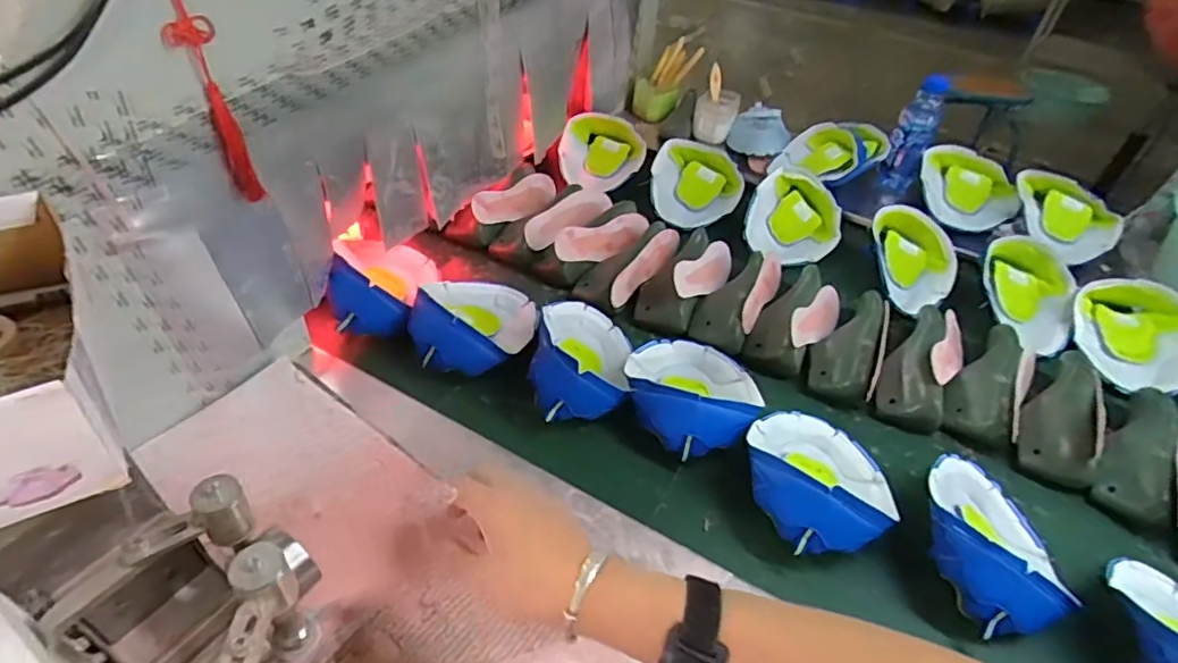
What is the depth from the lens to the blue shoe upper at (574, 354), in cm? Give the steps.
Opposite edges: (579, 301), (579, 418)
Actual size across the view: about 15.5 cm
Size in pixels = 418 - 301 = 117 px
Focal length: about 640 px
Depth = focal length * actual size / size in pixels = 640 * 15.5 / 117 = 84.8 cm
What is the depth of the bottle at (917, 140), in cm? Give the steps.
Opposite edges: (941, 73), (887, 198)
Actual size across the view: about 25.4 cm
Size in pixels = sqrt((941 - 887)^2 + (198 - 73)^2) = 136 px
Depth = focal length * actual size / size in pixels = 640 * 25.4 / 136 = 119.5 cm
